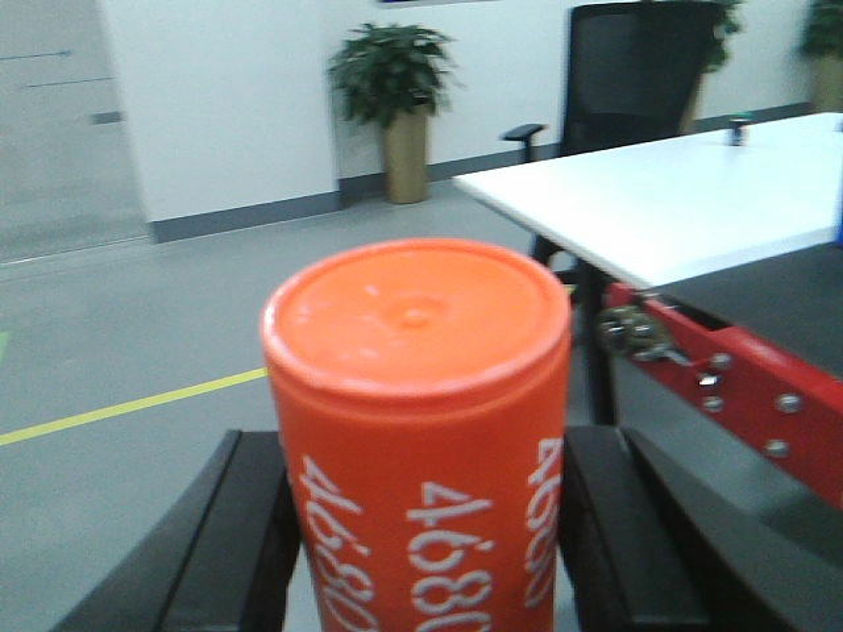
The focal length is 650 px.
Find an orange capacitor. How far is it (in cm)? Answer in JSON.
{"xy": [419, 396], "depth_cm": 7.5}
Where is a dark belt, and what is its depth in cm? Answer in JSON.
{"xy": [777, 296], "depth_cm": 78.7}
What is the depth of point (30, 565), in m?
1.56
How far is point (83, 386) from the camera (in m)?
2.28
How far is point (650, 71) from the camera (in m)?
2.07
